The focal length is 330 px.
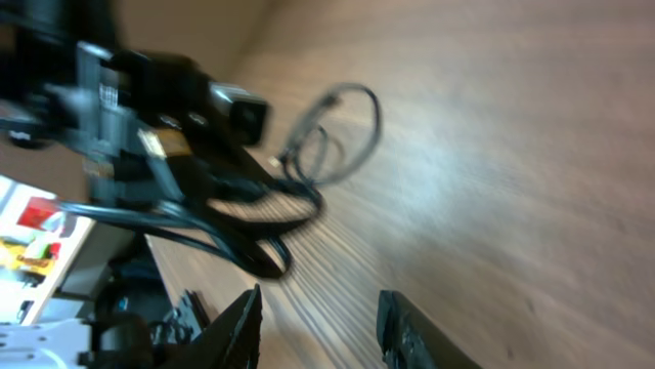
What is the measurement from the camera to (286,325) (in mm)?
391

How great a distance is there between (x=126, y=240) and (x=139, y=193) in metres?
2.282

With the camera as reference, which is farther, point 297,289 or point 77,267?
point 77,267

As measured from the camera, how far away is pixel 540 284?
24.0cm

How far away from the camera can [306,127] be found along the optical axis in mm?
523

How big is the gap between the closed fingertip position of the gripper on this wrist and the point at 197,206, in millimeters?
78

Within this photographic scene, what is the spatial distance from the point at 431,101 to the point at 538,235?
0.185 meters

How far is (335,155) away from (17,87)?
1.052 feet

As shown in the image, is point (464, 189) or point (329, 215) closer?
point (464, 189)

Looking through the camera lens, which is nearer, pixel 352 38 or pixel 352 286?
pixel 352 286

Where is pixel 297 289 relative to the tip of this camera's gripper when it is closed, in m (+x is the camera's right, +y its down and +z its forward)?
(-0.032, 0.093, 0.306)

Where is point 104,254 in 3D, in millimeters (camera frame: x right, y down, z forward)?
(-1377, 445, 2066)

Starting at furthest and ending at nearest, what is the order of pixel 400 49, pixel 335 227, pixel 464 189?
pixel 400 49 > pixel 335 227 > pixel 464 189

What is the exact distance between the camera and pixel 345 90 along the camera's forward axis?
49.2 cm

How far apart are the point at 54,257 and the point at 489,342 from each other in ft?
7.465

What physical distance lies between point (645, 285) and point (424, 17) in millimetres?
375

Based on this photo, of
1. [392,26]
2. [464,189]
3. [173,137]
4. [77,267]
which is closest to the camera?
[173,137]

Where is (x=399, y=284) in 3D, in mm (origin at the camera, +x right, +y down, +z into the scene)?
(72, 96, 315)

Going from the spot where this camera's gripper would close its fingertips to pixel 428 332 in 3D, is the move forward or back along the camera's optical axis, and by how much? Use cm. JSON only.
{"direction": "back", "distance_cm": 2.7}

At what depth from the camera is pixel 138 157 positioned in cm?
17.7

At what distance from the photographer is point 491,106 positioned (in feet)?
1.057

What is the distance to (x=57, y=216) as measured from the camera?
1.844 m

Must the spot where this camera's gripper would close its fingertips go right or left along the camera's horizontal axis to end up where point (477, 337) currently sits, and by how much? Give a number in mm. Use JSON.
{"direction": "right", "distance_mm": 119}

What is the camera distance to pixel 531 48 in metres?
0.318

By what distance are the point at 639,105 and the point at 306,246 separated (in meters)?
0.339

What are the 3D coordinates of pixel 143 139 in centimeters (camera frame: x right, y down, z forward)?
(-9.1, -2.2, 16.7)

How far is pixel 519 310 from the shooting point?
0.796 feet
